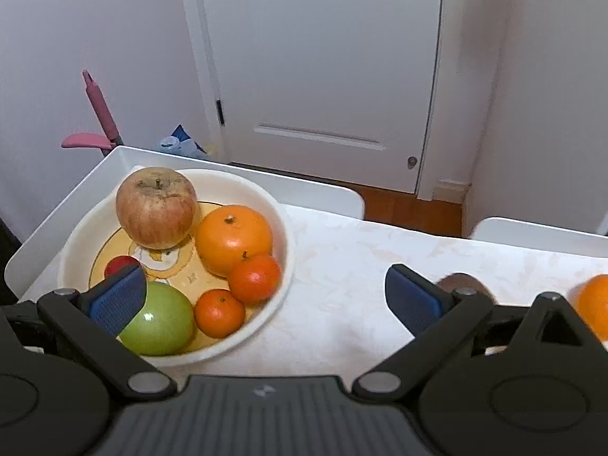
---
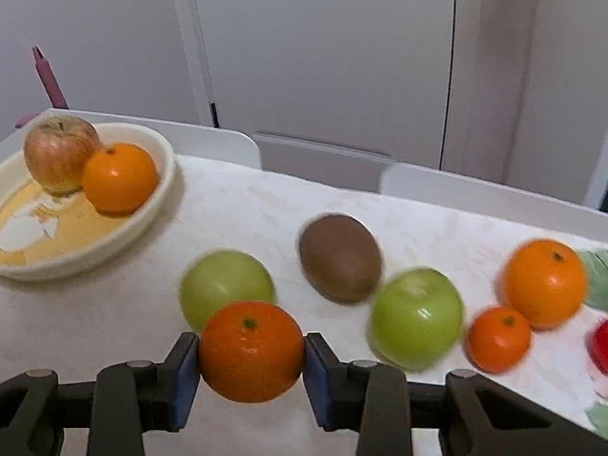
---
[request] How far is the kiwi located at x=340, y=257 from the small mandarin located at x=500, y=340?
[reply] Around 10.7cm.
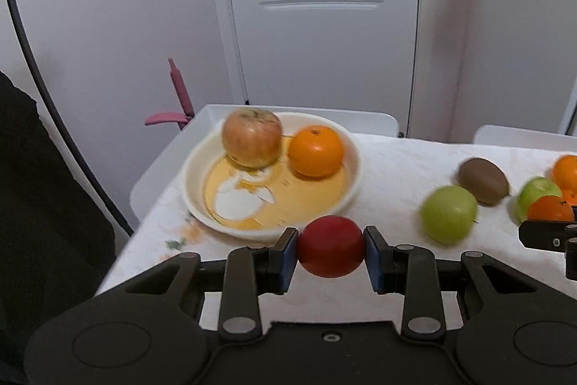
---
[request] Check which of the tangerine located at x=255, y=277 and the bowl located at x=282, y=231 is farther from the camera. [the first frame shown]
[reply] The bowl.
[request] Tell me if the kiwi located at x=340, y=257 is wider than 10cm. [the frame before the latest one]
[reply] No.
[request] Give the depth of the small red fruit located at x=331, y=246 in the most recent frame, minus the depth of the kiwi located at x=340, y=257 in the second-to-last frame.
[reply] -13.5cm.
